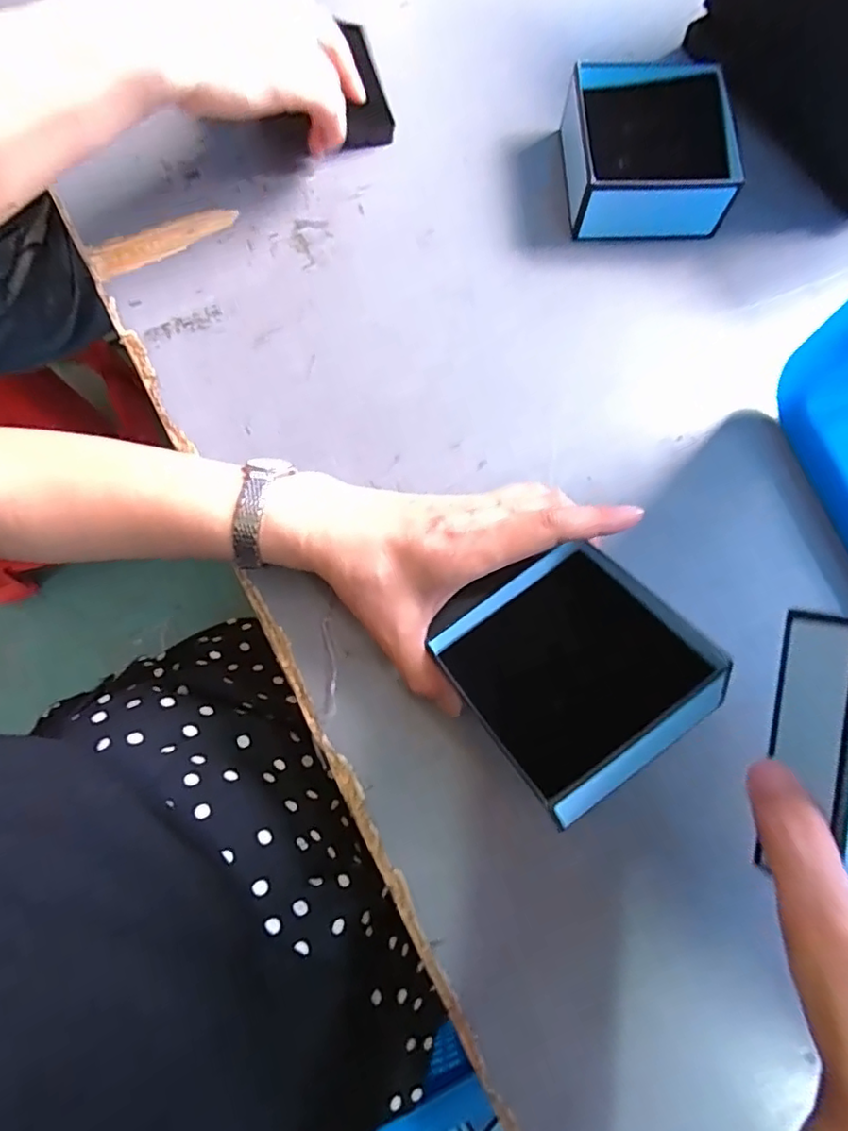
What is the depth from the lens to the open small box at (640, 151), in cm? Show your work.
Opposite edges: (561, 151), (739, 151)
Real span parallel to the image plane ≈ 11.7 cm
Span in pixels = 739 - 561 = 178 px
Focal length ≈ 600 px
Depth = focal length × real span / span in pixels = 600 × 11.7 / 178 = 39.4 cm
